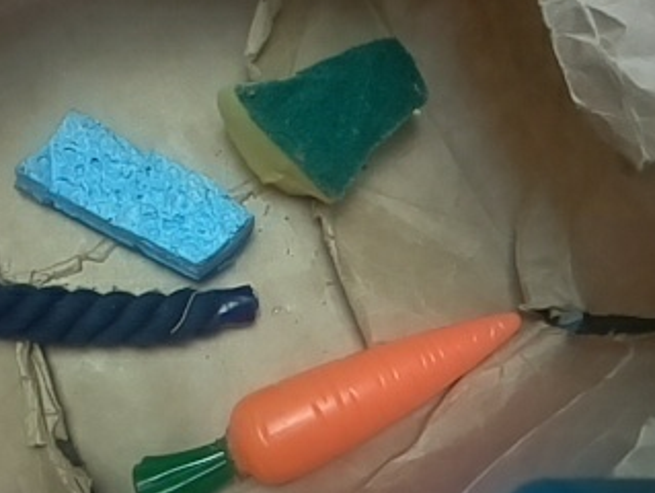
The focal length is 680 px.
From the lens, the spot at (85, 257) is about 21.4 centimetres away.
Measured point to point, the blue sponge at (136, 190) and the spot at (272, 171) are 4.1 centimetres apart.
The blue sponge at (136, 190) has a depth from the camera of 20.1 centimetres.
For the spot at (424, 173) versus the spot at (272, 171), closer to the camera is the spot at (272, 171).
The range from the camera to the carrot at (358, 401) is 20.6 centimetres.
